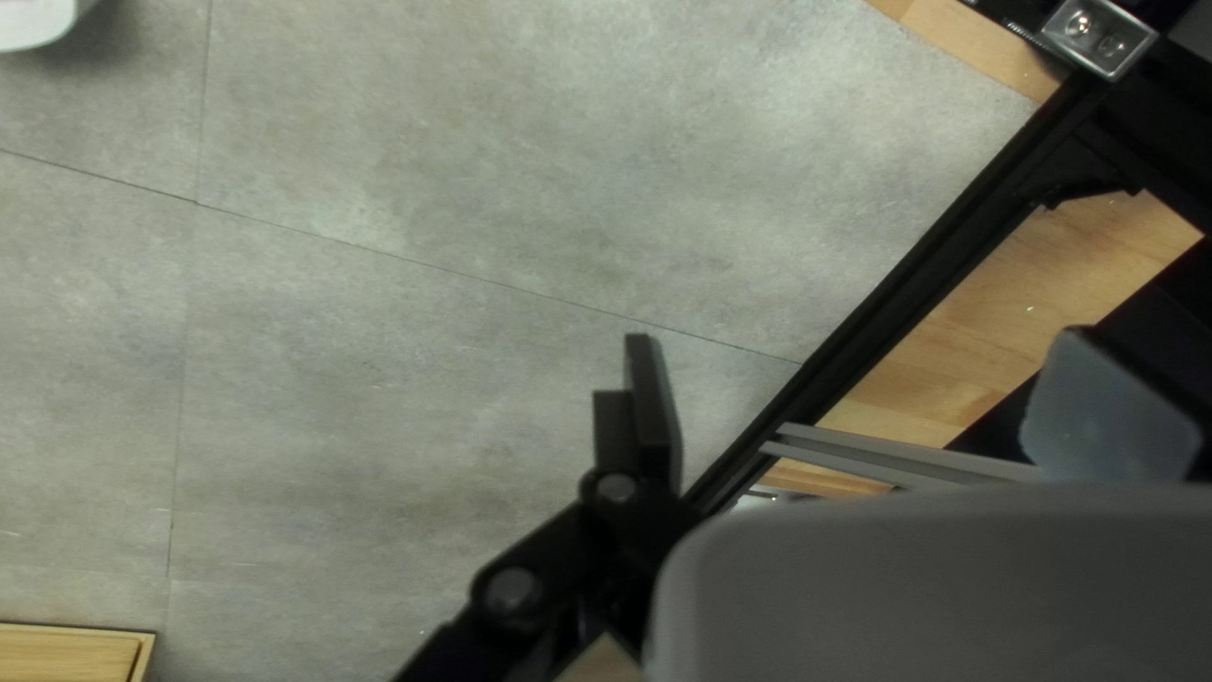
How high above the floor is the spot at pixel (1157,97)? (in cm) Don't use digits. three centimetres
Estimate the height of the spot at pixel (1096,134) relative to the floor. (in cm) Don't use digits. three centimetres
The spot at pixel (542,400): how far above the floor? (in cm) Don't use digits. zero centimetres
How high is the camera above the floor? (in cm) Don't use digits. twenty-four centimetres
